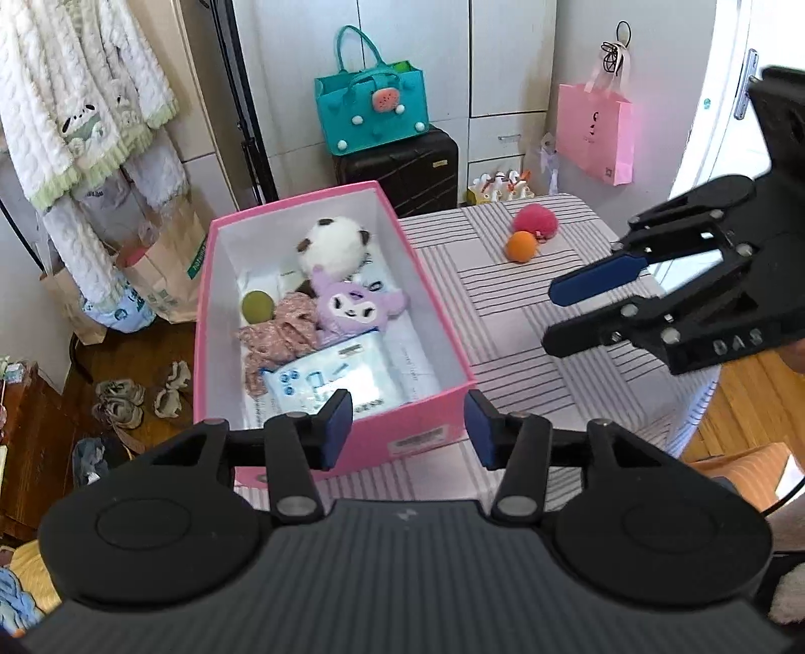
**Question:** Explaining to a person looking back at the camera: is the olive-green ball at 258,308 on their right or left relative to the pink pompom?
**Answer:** right

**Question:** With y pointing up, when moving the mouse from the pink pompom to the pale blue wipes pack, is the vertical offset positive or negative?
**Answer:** negative

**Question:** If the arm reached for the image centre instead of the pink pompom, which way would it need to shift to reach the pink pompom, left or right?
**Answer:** right

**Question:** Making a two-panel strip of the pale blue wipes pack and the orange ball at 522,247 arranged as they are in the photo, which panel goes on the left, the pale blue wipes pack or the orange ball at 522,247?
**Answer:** the pale blue wipes pack

